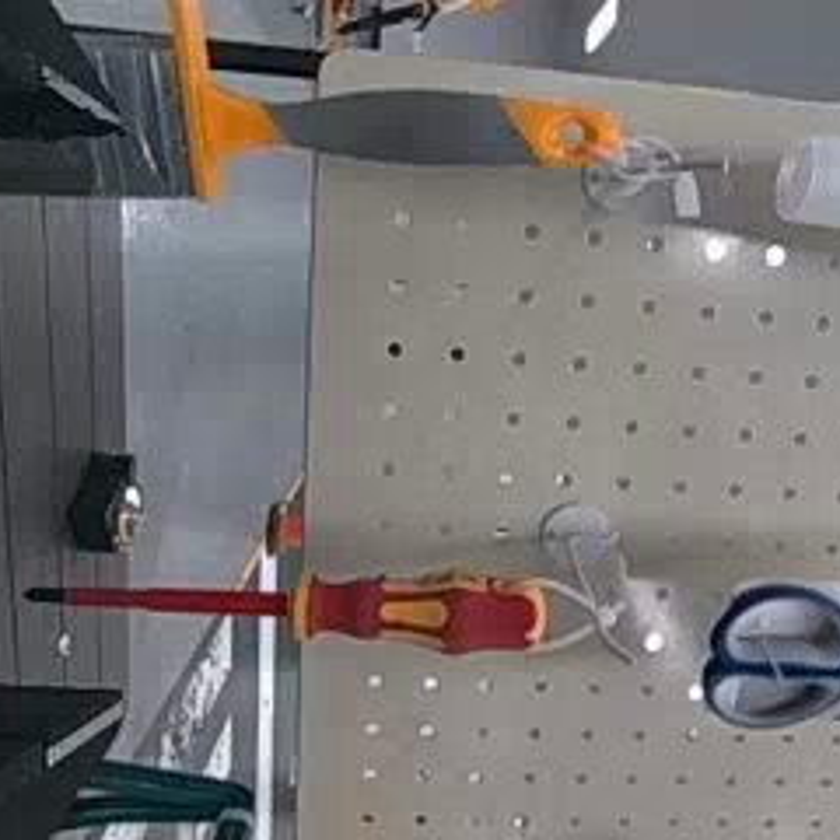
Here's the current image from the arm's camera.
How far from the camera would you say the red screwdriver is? Around 294 millimeters
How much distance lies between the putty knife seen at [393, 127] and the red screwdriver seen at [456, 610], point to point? Around 176 millimeters
